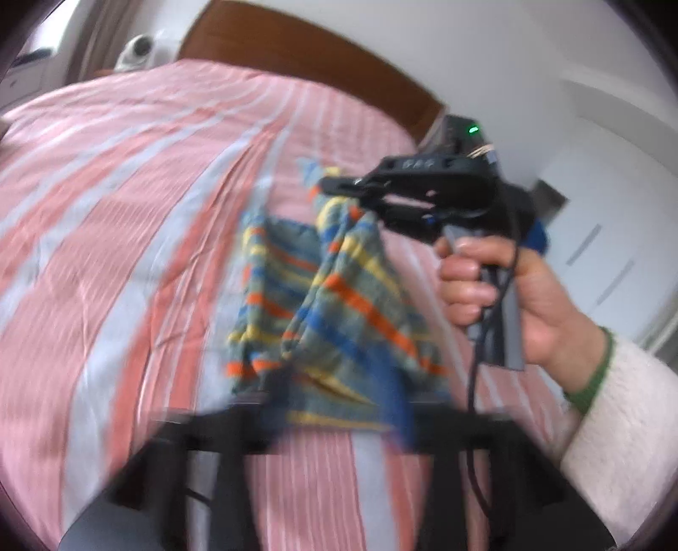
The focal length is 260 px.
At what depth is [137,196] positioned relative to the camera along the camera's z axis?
233 millimetres

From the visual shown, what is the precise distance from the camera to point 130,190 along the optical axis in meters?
0.233

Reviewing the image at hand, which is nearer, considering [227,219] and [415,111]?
[227,219]

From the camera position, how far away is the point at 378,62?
113.5 centimetres

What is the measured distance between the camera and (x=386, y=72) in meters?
1.182

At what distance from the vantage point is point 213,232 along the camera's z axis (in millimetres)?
267

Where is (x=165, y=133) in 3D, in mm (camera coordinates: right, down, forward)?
(-323, -279, 361)

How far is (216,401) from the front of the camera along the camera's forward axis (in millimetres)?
157

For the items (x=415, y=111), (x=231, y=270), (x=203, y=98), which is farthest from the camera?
(x=415, y=111)

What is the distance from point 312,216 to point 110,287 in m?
0.313

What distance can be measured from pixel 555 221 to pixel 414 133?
1480 millimetres

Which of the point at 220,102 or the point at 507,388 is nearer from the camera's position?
the point at 507,388

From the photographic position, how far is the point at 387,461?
0.607 ft

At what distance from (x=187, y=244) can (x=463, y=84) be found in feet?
6.335

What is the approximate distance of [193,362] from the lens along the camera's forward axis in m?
0.166

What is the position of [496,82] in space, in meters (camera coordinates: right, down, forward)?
(1.105, -1.370, 1.159)

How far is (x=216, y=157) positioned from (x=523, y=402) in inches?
28.70

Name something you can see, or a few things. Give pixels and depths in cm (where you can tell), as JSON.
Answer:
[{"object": "bed", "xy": [127, 212], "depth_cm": 21.1}, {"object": "garment", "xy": [339, 322]}, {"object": "wooden headboard", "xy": [322, 55], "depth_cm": 105.7}, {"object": "black cable", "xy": [475, 369]}]
